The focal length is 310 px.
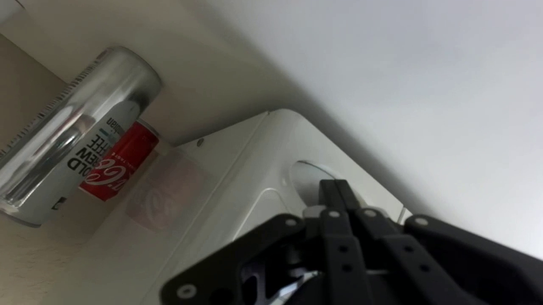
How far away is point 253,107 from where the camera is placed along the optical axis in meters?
0.237

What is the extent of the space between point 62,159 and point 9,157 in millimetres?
30

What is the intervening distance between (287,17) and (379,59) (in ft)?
0.148

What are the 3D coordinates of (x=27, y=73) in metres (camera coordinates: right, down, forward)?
(-0.363, -0.118, 0.459)

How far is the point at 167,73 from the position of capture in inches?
10.52

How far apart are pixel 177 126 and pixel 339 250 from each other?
33.4cm

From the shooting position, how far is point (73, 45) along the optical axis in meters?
0.327

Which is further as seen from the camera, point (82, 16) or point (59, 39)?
point (59, 39)

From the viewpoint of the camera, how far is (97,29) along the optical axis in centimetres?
26.4

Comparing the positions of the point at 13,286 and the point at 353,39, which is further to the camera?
the point at 13,286

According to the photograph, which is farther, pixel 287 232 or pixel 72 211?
pixel 72 211

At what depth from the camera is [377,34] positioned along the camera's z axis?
0.124m

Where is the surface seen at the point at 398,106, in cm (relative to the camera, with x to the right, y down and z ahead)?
(6.1, -2.3, 15.2)

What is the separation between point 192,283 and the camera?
8.6 cm

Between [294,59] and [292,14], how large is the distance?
2.9cm

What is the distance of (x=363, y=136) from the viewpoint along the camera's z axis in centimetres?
19.0

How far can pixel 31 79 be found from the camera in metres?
0.460
